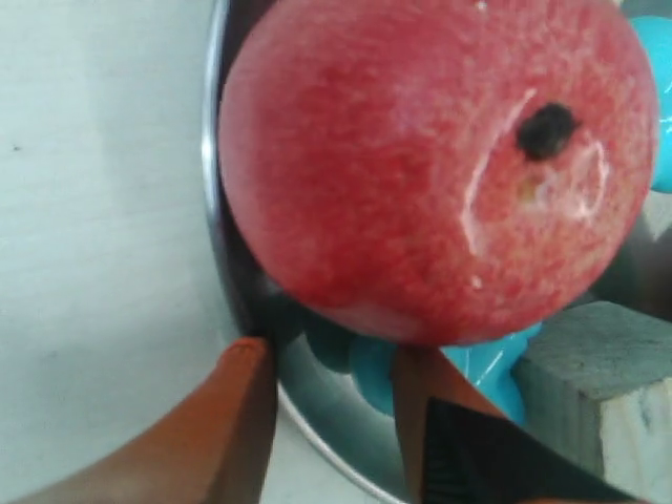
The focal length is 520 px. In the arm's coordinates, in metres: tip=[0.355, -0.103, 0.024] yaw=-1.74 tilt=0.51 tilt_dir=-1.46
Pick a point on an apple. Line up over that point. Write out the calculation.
Apple: at (420, 158)
Spot straight below the gripper: (318, 346)
Gap right in the image ≈ -0.009 m, ignoring height (the point only appears right of the landing spot because of the viewpoint)
Gap up in the image ≈ 0.051 m
Image right, in the arm's axes = (cos(yaw), sin(yaw)) = (cos(-1.74), sin(-1.74)) = (-0.168, -0.986)
Image up, in the arm's axes = (-sin(yaw), cos(yaw)) = (0.986, -0.168)
Move = gap right · image right + gap up · image up = -0.009 · (-0.168, -0.986) + 0.051 · (0.986, -0.168) = (0.052, 0.000) m
Goal = tip + move = (0.355, -0.103) + (0.052, 0.000) = (0.407, -0.103) m
Distance to move = √(0.052² + 0.000²) = 0.052 m
Lined up before the move (within 0.02 m)? 0.052 ≥ 0.02, so no
